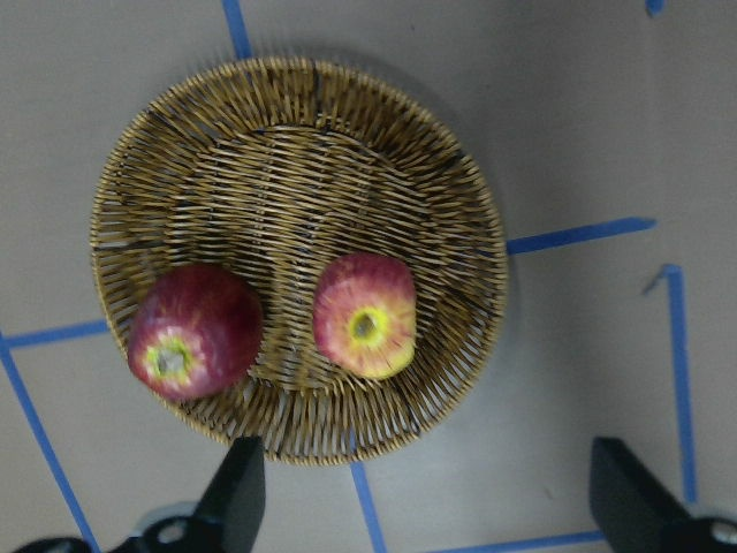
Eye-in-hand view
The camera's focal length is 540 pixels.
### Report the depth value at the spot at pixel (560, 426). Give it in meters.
0.396 meters

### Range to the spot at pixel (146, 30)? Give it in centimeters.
31.8 centimeters

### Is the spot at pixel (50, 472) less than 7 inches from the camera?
No

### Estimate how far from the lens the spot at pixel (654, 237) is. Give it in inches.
13.7 inches

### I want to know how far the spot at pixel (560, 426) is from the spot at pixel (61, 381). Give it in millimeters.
376 millimeters

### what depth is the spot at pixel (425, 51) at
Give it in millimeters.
316 millimeters

